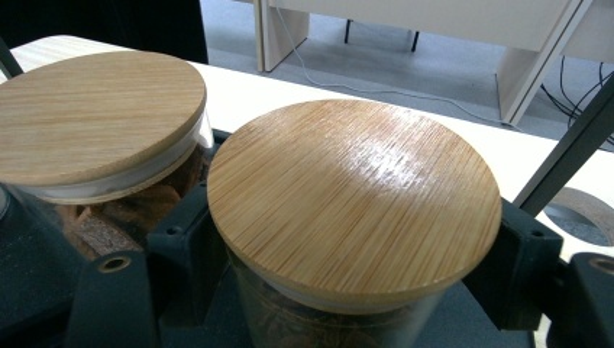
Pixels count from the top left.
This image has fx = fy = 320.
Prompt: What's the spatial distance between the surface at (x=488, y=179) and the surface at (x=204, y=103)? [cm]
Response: 8.1 centimetres

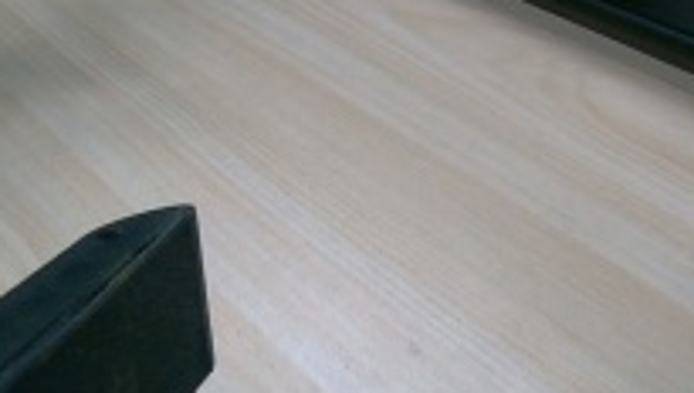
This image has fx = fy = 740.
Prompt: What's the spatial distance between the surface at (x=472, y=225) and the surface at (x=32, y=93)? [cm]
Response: 18.0 centimetres

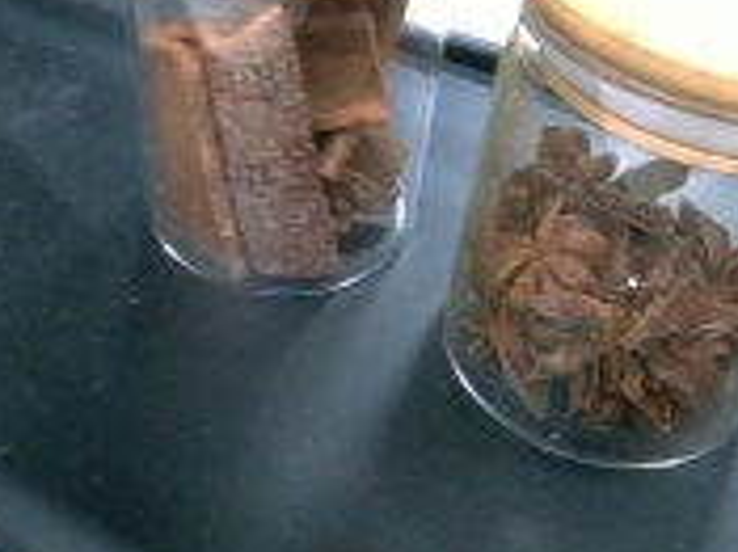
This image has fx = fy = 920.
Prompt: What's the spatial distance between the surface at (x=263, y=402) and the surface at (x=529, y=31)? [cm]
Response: 8.5 centimetres

